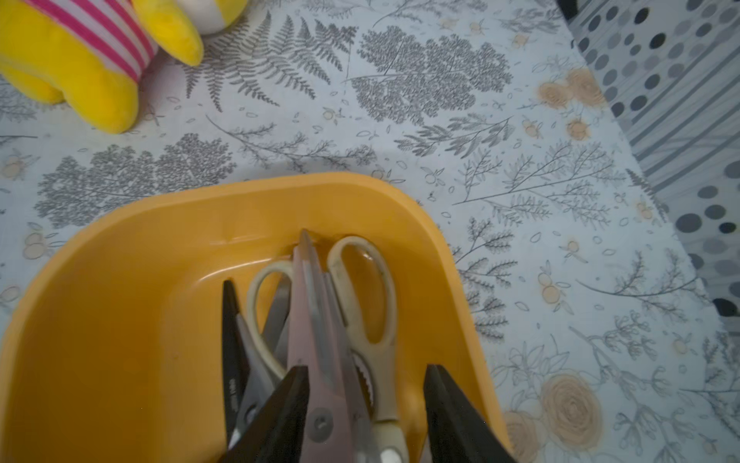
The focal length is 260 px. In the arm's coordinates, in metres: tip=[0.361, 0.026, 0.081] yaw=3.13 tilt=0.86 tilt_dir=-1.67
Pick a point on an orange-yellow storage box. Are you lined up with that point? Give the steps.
Orange-yellow storage box: at (160, 261)
Going straight down, the gripper lands at: (359, 369)
Error right in the image ≈ -0.098 m
Error up in the image ≈ 0.044 m
Image right, in the arm's axes = (cos(yaw), sin(yaw)) = (cos(3.13), sin(3.13)) = (-1.000, 0.012)
Image up, in the arm's axes = (-sin(yaw), cos(yaw)) = (-0.012, -1.000)
Move = error right × image right + error up × image up = -0.098 × (-1.000, 0.012) + 0.044 × (-0.012, -1.000) = (0.097, -0.045) m
Target = tip + move = (0.361, 0.026) + (0.097, -0.045) = (0.458, -0.019) m
Length of the move = √(0.097² + (-0.045)²) = 0.107 m
Lined up (within 0.02 m)? 0.107 ≥ 0.02, so no
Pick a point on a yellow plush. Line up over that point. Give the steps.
Yellow plush: at (79, 60)
Going straight down, the gripper lands at: (359, 369)
Error right in the image ≈ -0.160 m
Error up in the image ≈ 0.143 m
Image right, in the arm's axes = (cos(yaw), sin(yaw)) = (cos(3.13), sin(3.13)) = (-1.000, 0.012)
Image up, in the arm's axes = (-sin(yaw), cos(yaw)) = (-0.012, -1.000)
Move = error right × image right + error up × image up = -0.160 × (-1.000, 0.012) + 0.143 × (-0.012, -1.000) = (0.158, -0.145) m
Target = tip + move = (0.361, 0.026) + (0.158, -0.145) = (0.519, -0.119) m
Length of the move = √(0.158² + (-0.145)²) = 0.214 m
Lined up to begin with (within 0.02 m)? 0.214 ≥ 0.02, so no
